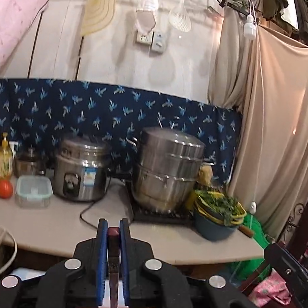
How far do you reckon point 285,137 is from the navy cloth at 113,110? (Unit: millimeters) Approximately 1068 mm.
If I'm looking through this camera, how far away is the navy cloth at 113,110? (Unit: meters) The camera is 1.03 m from the navy cloth at 113,110.
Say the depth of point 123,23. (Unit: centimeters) The depth is 103 cm.
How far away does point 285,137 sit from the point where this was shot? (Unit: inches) Close to 44 in.
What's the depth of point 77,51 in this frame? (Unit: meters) The camera is 1.01 m from point 77,51.
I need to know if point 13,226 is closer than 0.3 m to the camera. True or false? False
